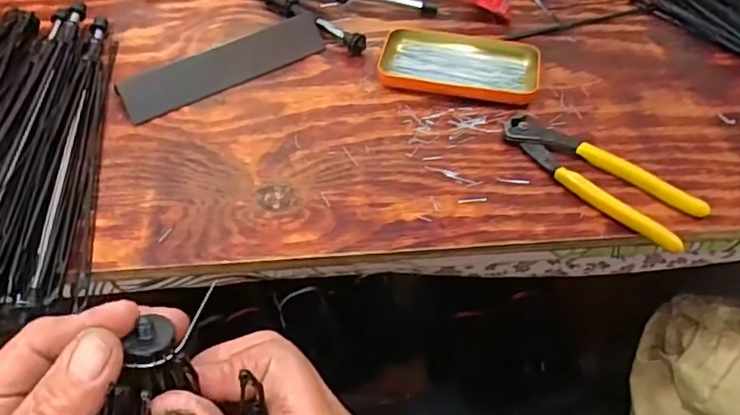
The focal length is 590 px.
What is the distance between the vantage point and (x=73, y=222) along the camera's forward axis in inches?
17.27

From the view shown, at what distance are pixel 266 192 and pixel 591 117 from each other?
0.304 m

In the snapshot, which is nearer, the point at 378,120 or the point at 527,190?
the point at 527,190

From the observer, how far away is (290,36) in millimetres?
582

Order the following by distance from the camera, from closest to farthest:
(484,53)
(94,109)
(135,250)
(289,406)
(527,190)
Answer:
(289,406) → (135,250) → (527,190) → (94,109) → (484,53)

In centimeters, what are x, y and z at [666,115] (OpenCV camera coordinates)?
(27.5, -8.5, 54.6)

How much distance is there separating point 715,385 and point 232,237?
54.0 centimetres

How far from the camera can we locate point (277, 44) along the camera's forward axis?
0.577 meters

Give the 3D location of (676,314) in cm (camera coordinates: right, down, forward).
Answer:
(35.0, 12.3, 67.4)

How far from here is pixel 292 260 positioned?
430mm

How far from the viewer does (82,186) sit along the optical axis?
0.464 metres

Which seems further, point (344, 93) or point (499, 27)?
point (499, 27)

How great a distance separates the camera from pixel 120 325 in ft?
0.707

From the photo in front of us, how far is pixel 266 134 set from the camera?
0.508 m

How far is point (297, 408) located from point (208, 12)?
0.525 meters

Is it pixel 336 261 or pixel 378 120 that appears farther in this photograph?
pixel 378 120

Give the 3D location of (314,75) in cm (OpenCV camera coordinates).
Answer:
(-5.3, -12.7, 56.4)

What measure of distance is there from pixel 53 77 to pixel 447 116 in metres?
0.357

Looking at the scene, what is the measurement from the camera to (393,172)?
0.486 metres

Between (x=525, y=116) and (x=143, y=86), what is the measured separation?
13.34 inches

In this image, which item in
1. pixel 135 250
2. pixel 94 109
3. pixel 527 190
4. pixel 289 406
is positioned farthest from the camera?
pixel 94 109

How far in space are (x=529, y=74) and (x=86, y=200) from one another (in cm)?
40.5

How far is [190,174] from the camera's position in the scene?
0.478 metres
